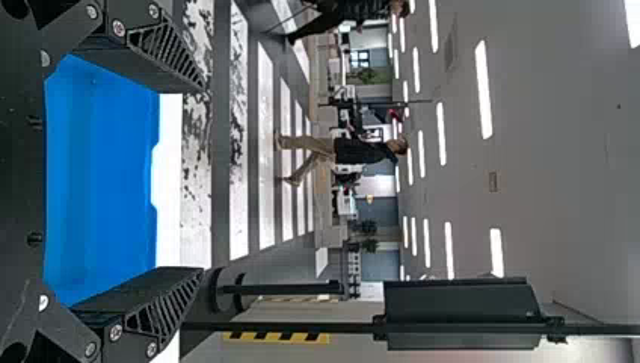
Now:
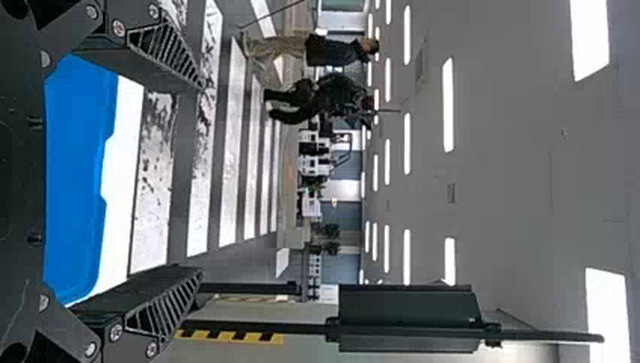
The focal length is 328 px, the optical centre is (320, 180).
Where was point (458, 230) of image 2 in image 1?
[502, 220]
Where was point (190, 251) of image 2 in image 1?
[233, 255]
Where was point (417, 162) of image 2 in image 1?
[453, 152]
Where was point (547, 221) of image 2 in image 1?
[606, 204]
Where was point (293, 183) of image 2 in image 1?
[327, 183]
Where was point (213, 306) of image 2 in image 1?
[257, 307]
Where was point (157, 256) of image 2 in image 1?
[203, 260]
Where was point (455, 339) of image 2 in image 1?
[513, 335]
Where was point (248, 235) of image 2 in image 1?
[286, 236]
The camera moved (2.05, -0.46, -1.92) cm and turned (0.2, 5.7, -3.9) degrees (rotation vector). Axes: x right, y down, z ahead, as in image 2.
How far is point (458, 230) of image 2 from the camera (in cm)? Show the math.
In image 1: (502, 220)
Lens distortion: small
Corrected for the turn = (502, 220) rotated by (-0.2, -5.7, 3.9) degrees = (459, 230)
Shift in x = 459 - 458 = 1 px, too small to triangulate
Depth by eye ≈ 411.2 cm
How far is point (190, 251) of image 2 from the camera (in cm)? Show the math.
In image 1: (233, 255)
Lens distortion: small
Corrected for the turn = (233, 255) rotated by (-0.2, -5.7, 3.9) degrees = (192, 251)
Shift in x = 192 - 190 = 2 px, too small to triangulate
Depth by eye ≈ 263.1 cm
